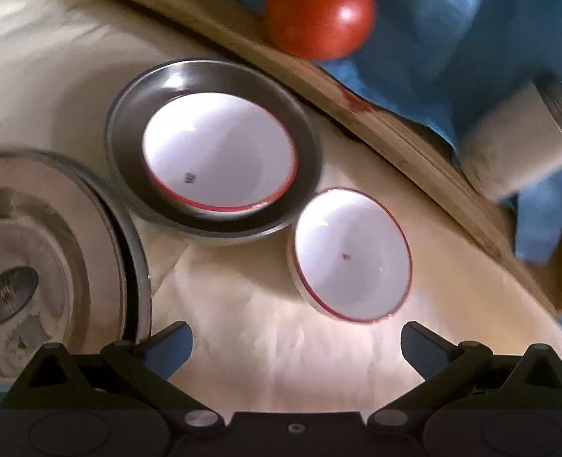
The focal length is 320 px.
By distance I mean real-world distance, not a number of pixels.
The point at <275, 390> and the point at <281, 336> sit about 3.3 cm from each other.
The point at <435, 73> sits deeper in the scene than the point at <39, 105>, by 3.5 cm.
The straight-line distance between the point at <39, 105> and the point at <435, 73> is 30.4 cm.
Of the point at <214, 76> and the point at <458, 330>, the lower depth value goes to the point at <214, 76>.
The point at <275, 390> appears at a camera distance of 17.4 cm.
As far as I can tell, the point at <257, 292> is 19.5 cm from the camera.
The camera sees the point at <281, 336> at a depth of 18.9 cm.
